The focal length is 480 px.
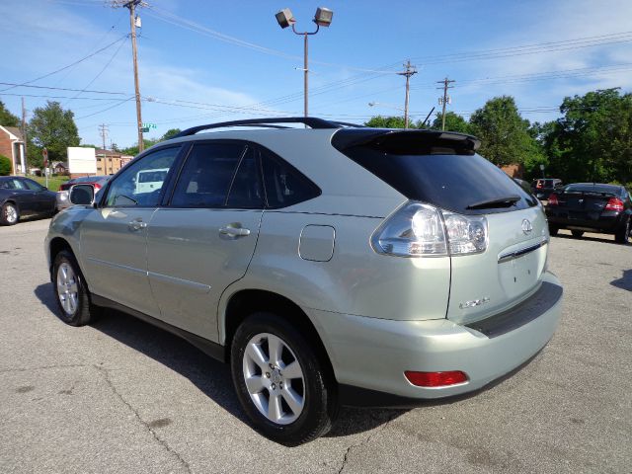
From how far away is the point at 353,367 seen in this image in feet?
7.32

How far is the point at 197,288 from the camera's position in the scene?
298 cm

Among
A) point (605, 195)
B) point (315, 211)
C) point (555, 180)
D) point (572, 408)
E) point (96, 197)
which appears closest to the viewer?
point (315, 211)

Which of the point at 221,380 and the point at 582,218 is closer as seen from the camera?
the point at 221,380

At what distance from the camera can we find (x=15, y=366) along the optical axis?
3.64 meters

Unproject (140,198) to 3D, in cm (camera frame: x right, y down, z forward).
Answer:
(-137, -30, 374)

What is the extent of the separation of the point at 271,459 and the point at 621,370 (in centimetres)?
278

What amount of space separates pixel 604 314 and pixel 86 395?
4960 millimetres

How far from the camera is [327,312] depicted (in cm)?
225

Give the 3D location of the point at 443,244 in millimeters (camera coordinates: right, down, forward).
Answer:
(570, 33, 2125)

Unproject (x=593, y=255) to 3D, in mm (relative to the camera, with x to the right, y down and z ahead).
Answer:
(5253, 345, 9008)

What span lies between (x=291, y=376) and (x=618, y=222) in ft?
35.4

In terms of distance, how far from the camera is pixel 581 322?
4758 millimetres

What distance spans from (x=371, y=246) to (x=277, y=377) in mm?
969

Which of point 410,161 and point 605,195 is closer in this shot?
point 410,161

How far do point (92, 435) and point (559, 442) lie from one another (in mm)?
2604

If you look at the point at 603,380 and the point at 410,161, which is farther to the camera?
the point at 603,380

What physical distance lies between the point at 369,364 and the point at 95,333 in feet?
10.7

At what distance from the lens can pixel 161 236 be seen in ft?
10.7

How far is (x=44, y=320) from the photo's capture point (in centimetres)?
484

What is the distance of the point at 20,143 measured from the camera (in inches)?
2484

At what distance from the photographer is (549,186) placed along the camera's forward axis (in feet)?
130

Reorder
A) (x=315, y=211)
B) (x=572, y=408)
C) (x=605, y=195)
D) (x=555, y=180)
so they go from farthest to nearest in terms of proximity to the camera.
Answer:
(x=555, y=180) → (x=605, y=195) → (x=572, y=408) → (x=315, y=211)
